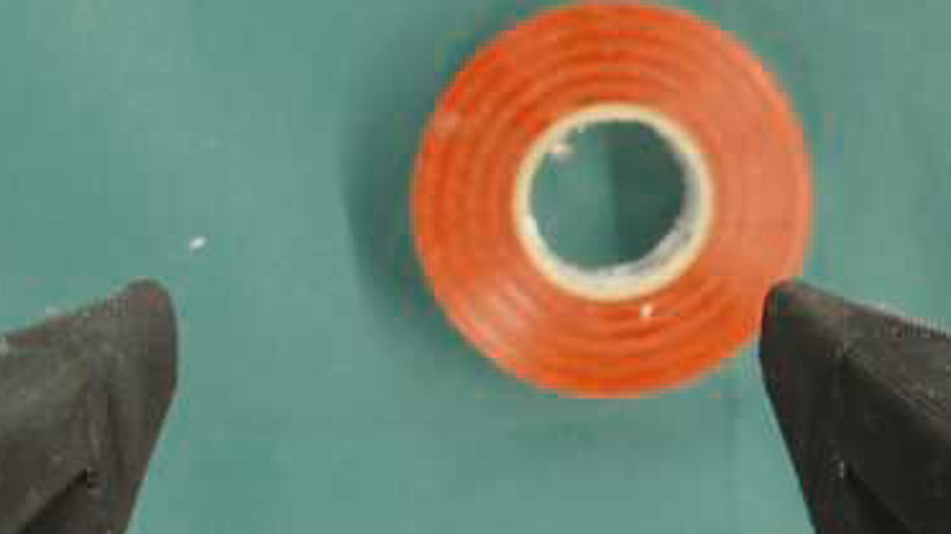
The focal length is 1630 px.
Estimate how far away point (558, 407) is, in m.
0.325
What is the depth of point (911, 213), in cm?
31.9
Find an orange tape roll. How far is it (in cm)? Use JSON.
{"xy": [625, 328], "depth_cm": 30.5}
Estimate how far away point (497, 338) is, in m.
0.305
